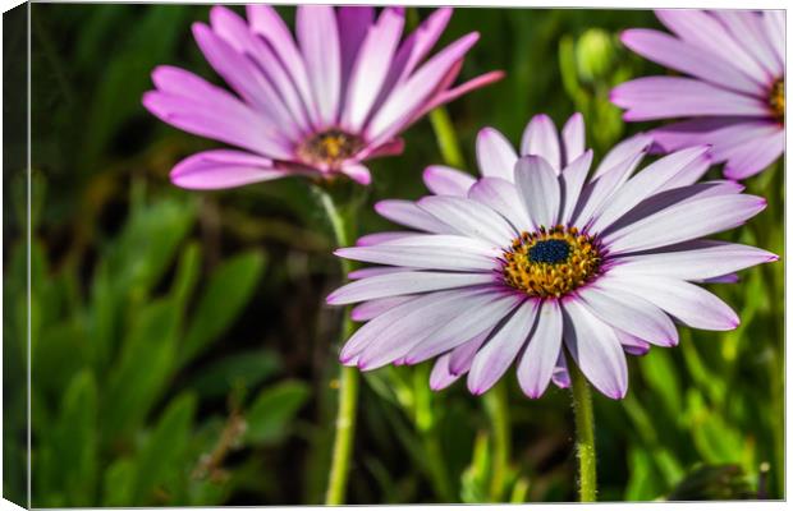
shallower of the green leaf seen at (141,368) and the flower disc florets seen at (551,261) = flower disc florets
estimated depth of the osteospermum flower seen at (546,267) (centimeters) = 35
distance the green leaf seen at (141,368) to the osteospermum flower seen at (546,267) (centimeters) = 10
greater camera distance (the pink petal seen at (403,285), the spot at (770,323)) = spot at (770,323)
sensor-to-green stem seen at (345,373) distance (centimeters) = 37
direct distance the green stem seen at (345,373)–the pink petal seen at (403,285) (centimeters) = 3
